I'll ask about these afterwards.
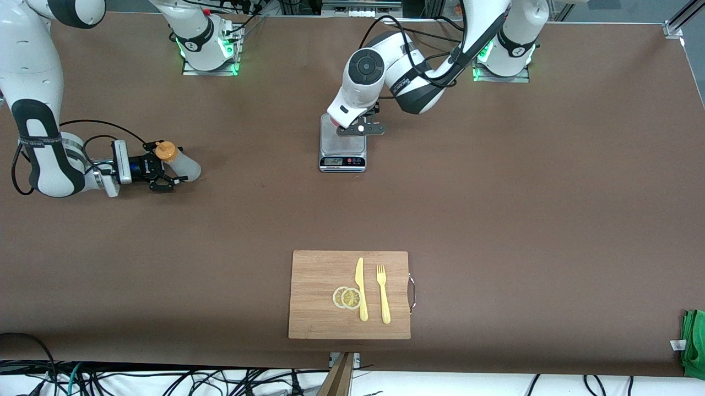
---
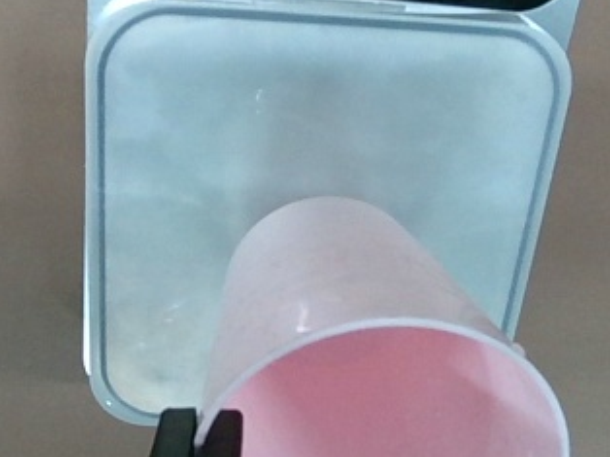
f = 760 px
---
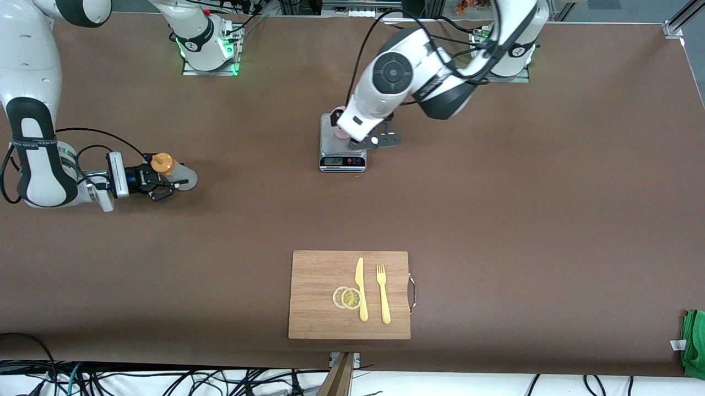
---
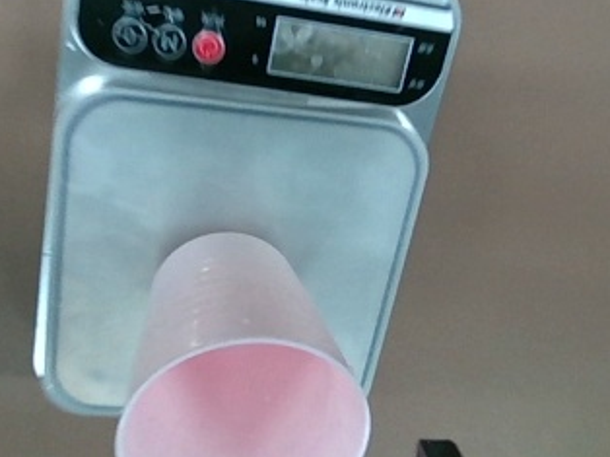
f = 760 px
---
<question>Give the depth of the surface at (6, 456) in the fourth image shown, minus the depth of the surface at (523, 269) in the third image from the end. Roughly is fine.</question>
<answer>11 centimeters.</answer>
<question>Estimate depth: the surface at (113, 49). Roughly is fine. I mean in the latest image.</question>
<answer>27 centimeters.</answer>
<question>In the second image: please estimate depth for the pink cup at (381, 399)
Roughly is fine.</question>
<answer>22 centimeters.</answer>
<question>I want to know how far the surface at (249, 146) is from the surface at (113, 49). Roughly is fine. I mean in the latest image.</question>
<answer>6 centimeters.</answer>
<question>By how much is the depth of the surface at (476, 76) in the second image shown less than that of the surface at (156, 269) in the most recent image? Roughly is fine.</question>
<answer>7 centimeters.</answer>
